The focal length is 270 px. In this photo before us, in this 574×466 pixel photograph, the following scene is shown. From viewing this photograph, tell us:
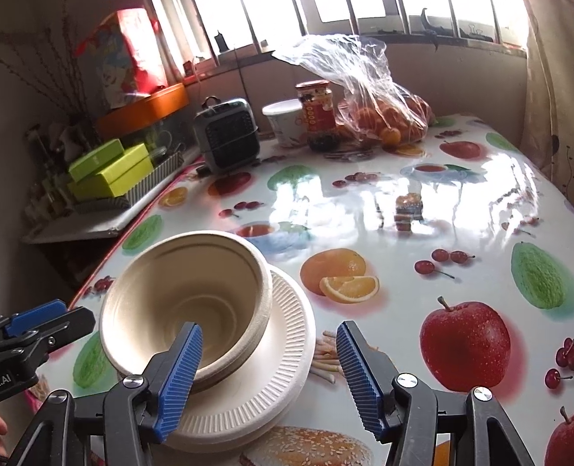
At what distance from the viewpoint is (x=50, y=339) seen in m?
0.10

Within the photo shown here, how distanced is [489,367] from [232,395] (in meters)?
0.20

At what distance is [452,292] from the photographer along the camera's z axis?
0.21 m

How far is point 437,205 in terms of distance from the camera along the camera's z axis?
30.7 centimetres

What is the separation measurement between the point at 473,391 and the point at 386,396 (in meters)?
0.03

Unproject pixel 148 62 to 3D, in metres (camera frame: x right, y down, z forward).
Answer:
(-0.392, -0.515, 0.619)

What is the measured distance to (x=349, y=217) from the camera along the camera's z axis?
12.82 inches

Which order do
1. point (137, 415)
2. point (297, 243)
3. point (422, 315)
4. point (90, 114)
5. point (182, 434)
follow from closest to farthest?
point (137, 415) < point (182, 434) < point (422, 315) < point (297, 243) < point (90, 114)

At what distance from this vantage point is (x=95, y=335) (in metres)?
0.26

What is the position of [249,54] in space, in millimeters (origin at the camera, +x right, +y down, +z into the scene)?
(-98, -523, 671)

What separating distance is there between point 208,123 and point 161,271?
33.6 centimetres

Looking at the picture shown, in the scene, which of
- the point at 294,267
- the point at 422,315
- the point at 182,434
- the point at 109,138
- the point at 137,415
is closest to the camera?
the point at 137,415

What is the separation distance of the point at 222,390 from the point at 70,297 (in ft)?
3.88

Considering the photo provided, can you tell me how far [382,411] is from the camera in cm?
6.5

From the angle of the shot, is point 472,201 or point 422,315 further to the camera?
point 472,201

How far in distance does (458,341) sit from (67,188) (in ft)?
3.35

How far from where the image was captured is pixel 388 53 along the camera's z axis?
56.1 cm

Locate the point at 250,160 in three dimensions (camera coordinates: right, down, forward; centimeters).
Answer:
(-7.2, -14.7, 53.8)

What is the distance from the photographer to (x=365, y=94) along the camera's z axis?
47.1 centimetres

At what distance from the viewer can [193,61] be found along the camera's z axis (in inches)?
28.49

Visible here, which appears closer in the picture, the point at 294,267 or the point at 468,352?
the point at 468,352

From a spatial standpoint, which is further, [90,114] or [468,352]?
[90,114]

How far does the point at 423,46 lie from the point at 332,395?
76.3 cm
